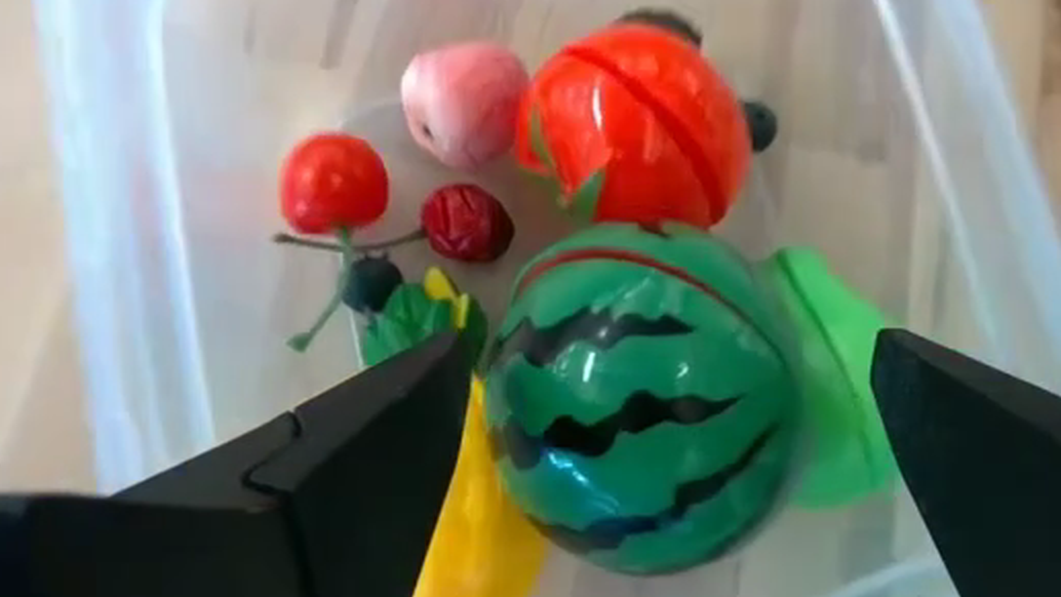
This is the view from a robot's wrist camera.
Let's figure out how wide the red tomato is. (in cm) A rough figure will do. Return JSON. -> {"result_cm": 5}
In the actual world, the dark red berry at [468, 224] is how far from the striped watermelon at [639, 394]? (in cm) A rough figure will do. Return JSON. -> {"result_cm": 8}
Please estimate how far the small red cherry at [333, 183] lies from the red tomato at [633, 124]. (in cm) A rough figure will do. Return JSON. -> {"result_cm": 7}
